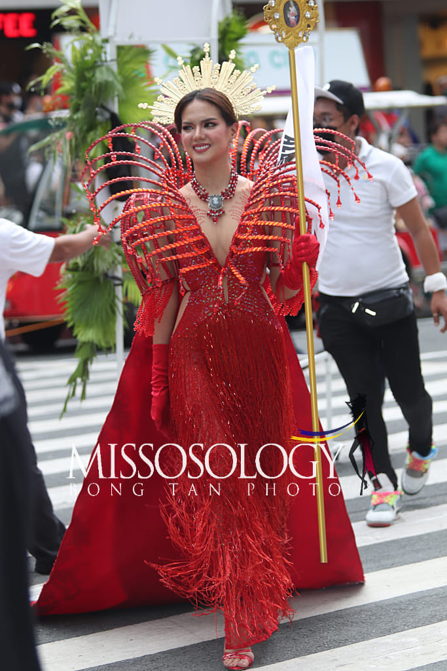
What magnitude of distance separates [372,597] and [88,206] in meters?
4.30

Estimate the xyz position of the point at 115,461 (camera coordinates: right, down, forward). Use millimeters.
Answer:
(-424, 495, 7859)

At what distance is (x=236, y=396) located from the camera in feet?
23.5

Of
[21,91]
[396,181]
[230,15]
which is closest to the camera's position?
[396,181]

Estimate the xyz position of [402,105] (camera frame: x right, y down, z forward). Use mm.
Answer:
(2412, -3095, 26922)

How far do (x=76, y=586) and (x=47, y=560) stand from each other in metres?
1.13

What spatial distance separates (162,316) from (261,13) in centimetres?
3388

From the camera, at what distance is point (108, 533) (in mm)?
7867

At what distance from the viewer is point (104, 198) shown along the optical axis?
10.5 metres

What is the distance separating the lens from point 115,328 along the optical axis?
10797 mm

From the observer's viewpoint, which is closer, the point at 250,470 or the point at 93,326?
the point at 250,470

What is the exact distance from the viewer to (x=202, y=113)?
7.21 meters

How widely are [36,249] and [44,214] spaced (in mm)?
14221

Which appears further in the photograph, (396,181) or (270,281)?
(396,181)

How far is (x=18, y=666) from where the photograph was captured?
11.5 ft

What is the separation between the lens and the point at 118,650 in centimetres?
726

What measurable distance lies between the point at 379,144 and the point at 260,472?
21.1 meters

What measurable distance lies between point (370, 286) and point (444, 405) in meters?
5.91

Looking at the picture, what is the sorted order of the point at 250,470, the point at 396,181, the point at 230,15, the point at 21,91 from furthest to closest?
the point at 21,91 → the point at 230,15 → the point at 396,181 → the point at 250,470

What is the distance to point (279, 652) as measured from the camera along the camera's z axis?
7.04m

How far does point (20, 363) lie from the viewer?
21.6m

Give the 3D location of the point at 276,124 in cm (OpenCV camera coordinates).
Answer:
(71, -283, 2680)
